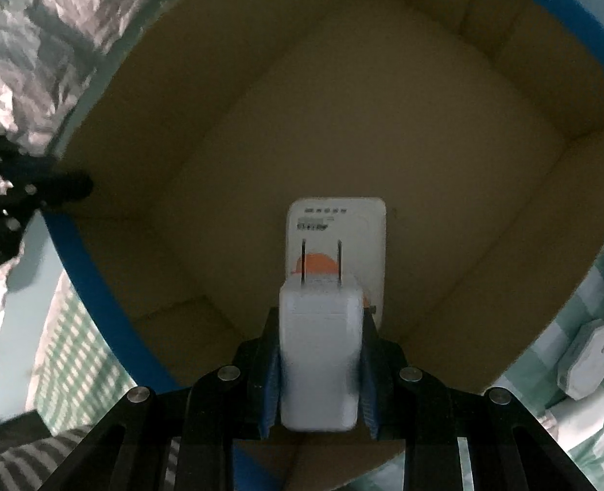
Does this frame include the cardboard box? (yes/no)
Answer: yes
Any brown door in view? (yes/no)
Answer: no
